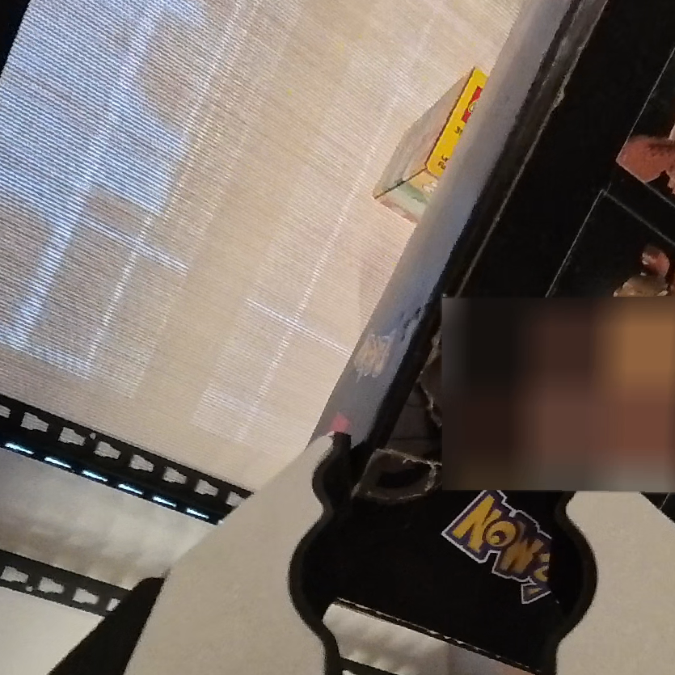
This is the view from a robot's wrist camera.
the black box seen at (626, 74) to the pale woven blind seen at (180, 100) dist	21 inches.
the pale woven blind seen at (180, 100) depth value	25 inches.
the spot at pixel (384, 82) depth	27 inches.
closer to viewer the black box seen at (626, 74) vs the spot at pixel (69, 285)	The black box seen at (626, 74).
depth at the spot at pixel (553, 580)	4 inches.
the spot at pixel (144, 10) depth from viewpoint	25 inches.
